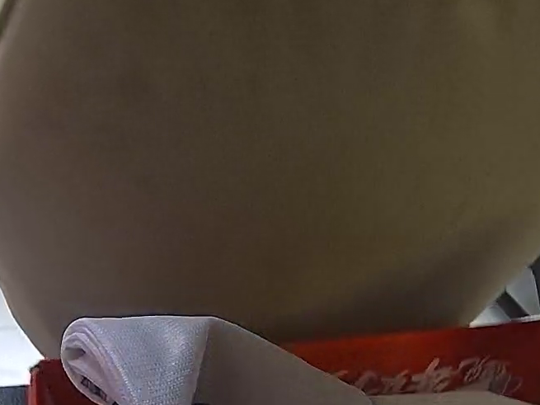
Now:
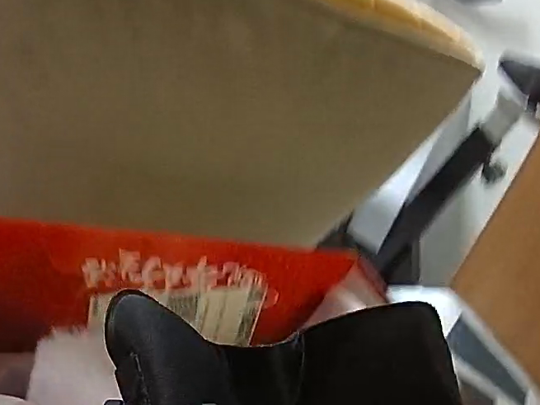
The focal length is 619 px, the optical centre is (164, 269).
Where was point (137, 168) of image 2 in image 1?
[325, 224]
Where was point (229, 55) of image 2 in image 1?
[461, 48]
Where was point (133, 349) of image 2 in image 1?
moved
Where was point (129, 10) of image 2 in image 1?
out of view
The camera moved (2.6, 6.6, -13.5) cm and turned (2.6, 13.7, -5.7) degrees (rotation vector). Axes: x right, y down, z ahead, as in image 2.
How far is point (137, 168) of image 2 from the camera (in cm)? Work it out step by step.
Same point in image 1: (325, 224)
Lens distortion: small
With the camera's turn undone = (325, 224) rotated by (-2.6, -13.7, 5.7) degrees = (176, 262)
Disparity in y = 262 - 168 = 94 px
Pixels from centre = 262 - 269 = -7 px
Depth = (focal length * move down - pixels from centre * move ahead) / disparity = (619 * 6.6 - (-7) * (-13.5)) / 94 = (4085.4 - 94.5) / 94 = 3990.9 / 94 = 42.5 cm
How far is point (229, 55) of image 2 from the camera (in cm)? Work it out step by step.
Same point in image 1: (461, 48)
Lens distortion: too large to triangulate
Estimated depth: about 35.7 cm
